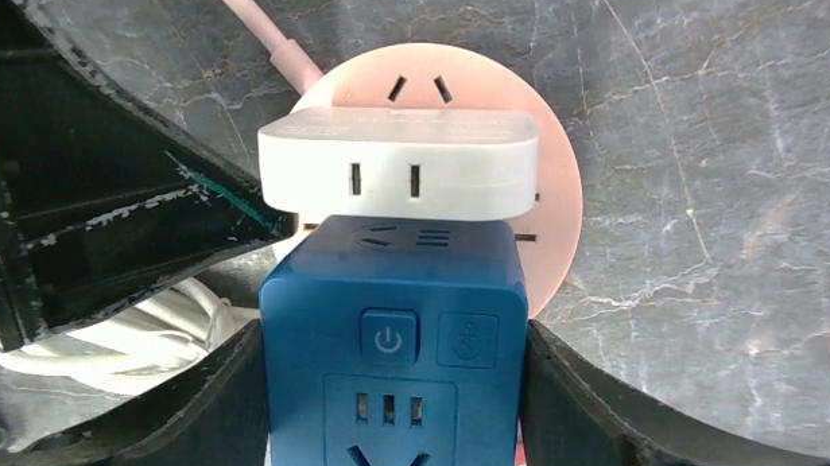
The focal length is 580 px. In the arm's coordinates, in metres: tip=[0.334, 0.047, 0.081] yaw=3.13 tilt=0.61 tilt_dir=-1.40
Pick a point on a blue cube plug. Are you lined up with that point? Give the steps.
Blue cube plug: at (391, 301)
Where the gripper would land if it went straight down: (396, 331)
Gap right in the image ~ 0.002 m
Gap up in the image ~ 0.016 m
Image right, in the arm's axes = (cos(yaw), sin(yaw)) = (cos(3.13), sin(3.13)) = (-1.000, 0.012)
Image up, in the arm's axes = (-sin(yaw), cos(yaw)) = (-0.012, -1.000)
Move = gap right * image right + gap up * image up = 0.002 * (-1.000, 0.012) + 0.016 * (-0.012, -1.000) = (-0.002, -0.016) m
Goal = tip + move = (0.334, 0.047) + (-0.002, -0.016) = (0.332, 0.031) m
Length of the move = sqrt((-0.002)**2 + (-0.016)**2) = 0.016 m
Lined up (within 0.02 m)? 0.016 < 0.02, so yes
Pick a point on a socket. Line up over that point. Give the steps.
Socket: at (407, 76)
Where the gripper would land if it went straight down: (396, 331)
Gap right in the image ~ -0.003 m
Gap up in the image ~ 0.063 m
Image right, in the arm's axes = (cos(yaw), sin(yaw)) = (cos(3.13), sin(3.13)) = (-1.000, 0.012)
Image up, in the arm's axes = (-sin(yaw), cos(yaw)) = (-0.012, -1.000)
Move = gap right * image right + gap up * image up = -0.003 * (-1.000, 0.012) + 0.063 * (-0.012, -1.000) = (0.002, -0.063) m
Goal = tip + move = (0.334, 0.047) + (0.002, -0.063) = (0.336, -0.016) m
Length of the move = sqrt(0.002**2 + (-0.063)**2) = 0.063 m
Lined up before moving (within 0.02 m)? 0.063 >= 0.02, so no
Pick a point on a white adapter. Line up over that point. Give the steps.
White adapter: at (411, 163)
Where the gripper would land if it went straight down: (396, 331)
Gap right in the image ~ 0.004 m
Gap up in the image ~ 0.044 m
Image right, in the arm's axes = (cos(yaw), sin(yaw)) = (cos(3.13), sin(3.13)) = (-1.000, 0.012)
Image up, in the arm's axes = (-sin(yaw), cos(yaw)) = (-0.012, -1.000)
Move = gap right * image right + gap up * image up = 0.004 * (-1.000, 0.012) + 0.044 * (-0.012, -1.000) = (-0.005, -0.044) m
Goal = tip + move = (0.334, 0.047) + (-0.005, -0.044) = (0.329, 0.003) m
Length of the move = sqrt((-0.005)**2 + (-0.044)**2) = 0.044 m
Lined up before moving (within 0.02 m)? 0.044 >= 0.02, so no
